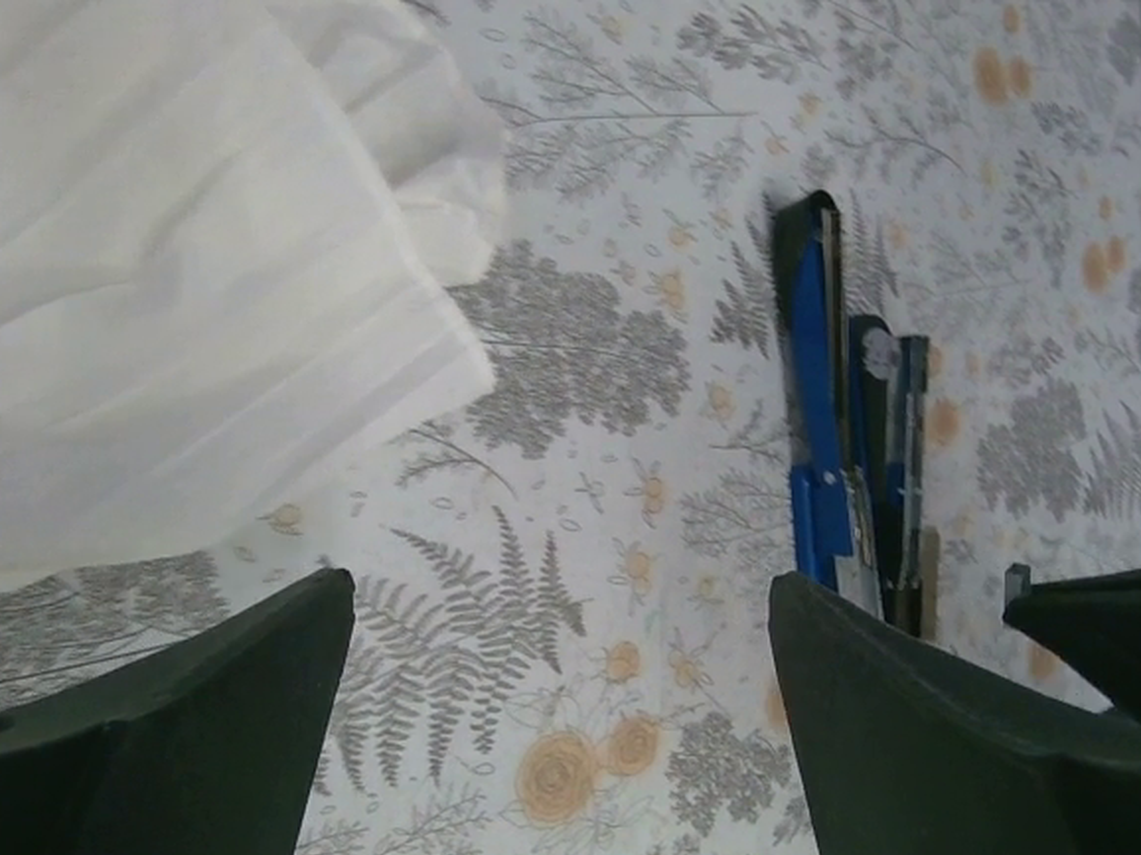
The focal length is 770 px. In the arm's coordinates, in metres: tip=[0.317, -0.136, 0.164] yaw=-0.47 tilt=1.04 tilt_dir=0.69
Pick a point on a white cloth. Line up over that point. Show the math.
White cloth: at (196, 305)
Spot straight below the gripper: (325, 548)
Error right in the picture ≈ -0.047 m
Error up in the picture ≈ 0.073 m
Picture right, in the arm's axes = (cos(yaw), sin(yaw)) = (cos(-0.47), sin(-0.47)) = (0.892, -0.453)
Picture up, in the arm's axes = (-sin(yaw), cos(yaw)) = (0.453, 0.892)
Move = error right × picture right + error up × picture up = -0.047 × (0.892, -0.453) + 0.073 × (0.453, 0.892) = (-0.009, 0.086) m
New position = tip + move = (0.317, -0.136) + (-0.009, 0.086) = (0.308, -0.050) m
Distance to move = √((-0.009)² + 0.086²) = 0.086 m
Already lined up (within 0.02 m)? 0.086 ≥ 0.02, so no
